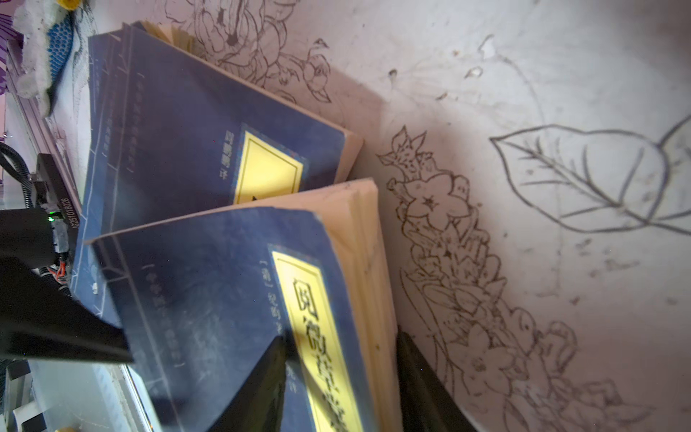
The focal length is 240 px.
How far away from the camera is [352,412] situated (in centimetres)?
7.7

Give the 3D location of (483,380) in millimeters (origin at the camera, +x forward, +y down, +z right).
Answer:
(83, 54, 50)

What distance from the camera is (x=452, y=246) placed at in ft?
0.276

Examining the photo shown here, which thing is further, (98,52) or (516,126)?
(98,52)

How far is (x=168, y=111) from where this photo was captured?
0.370 ft

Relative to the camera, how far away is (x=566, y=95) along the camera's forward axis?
6.6 cm

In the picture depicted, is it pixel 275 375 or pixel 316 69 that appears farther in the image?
pixel 316 69

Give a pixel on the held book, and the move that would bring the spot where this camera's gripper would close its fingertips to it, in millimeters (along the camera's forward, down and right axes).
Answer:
(224, 318), offset (9, -8, -48)

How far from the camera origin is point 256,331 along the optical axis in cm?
9.7

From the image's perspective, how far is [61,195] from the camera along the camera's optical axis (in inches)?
11.24

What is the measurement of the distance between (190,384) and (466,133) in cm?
15.6

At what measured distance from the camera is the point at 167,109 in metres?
0.113

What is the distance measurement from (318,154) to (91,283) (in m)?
0.207

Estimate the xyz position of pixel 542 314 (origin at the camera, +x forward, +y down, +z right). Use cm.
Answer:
(7.3, 2.9, 6.2)

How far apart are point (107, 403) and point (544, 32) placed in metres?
0.458

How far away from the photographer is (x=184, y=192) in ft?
0.386

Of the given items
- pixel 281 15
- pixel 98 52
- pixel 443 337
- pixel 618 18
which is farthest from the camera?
pixel 98 52
